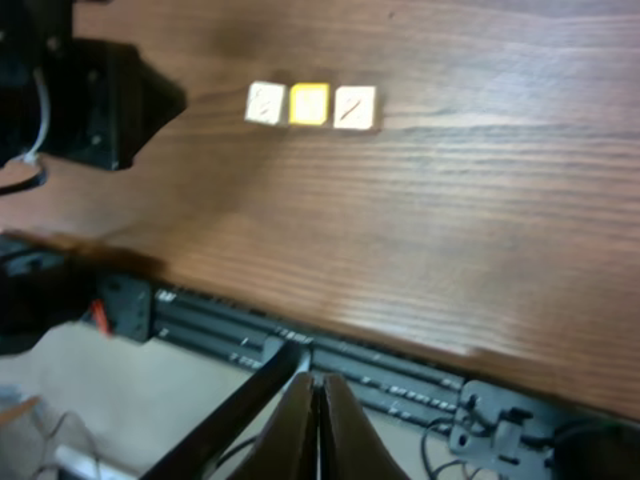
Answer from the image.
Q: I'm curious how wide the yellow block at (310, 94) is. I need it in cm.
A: 3.1 cm.
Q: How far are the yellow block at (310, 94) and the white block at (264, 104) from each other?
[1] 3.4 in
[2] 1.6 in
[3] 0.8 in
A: 2
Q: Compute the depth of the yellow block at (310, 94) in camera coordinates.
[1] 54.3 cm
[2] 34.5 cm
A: 2
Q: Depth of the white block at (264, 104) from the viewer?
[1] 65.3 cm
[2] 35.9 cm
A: 2
